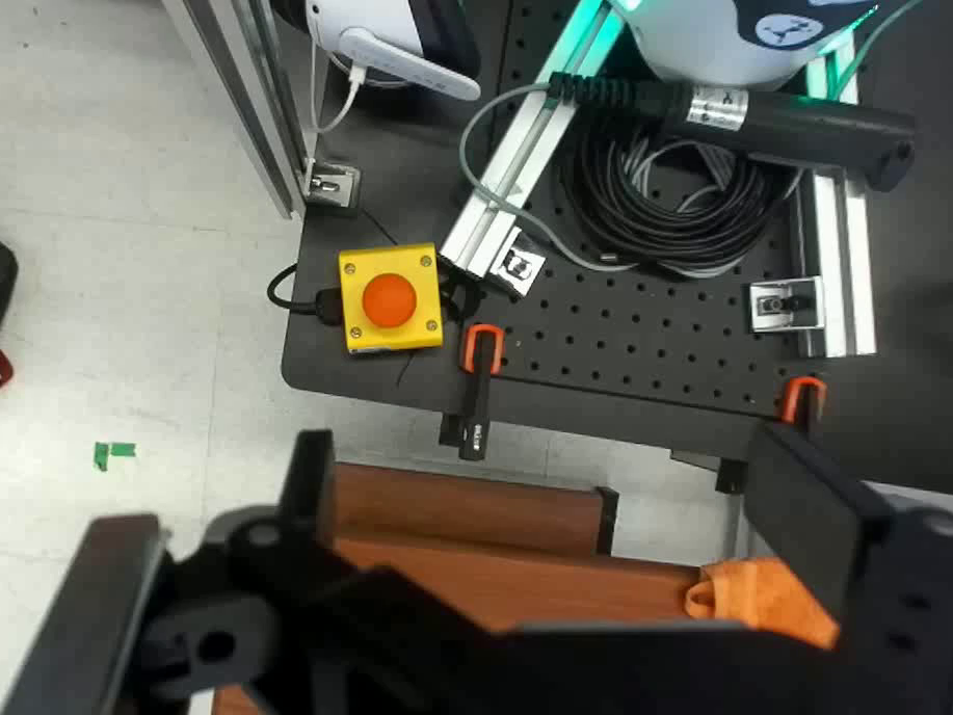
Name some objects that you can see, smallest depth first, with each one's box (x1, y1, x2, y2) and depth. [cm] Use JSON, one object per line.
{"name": "black cable coil", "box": [558, 79, 792, 276], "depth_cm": 59.2}
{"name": "orange cloth", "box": [685, 558, 839, 648], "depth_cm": 59.5}
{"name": "orange black clamp", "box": [457, 324, 504, 461], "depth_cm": 61.8}
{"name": "orange black clamp", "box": [779, 376, 827, 433], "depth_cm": 62.3}
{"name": "black perforated metal plate", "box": [477, 1, 816, 415], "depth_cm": 62.5}

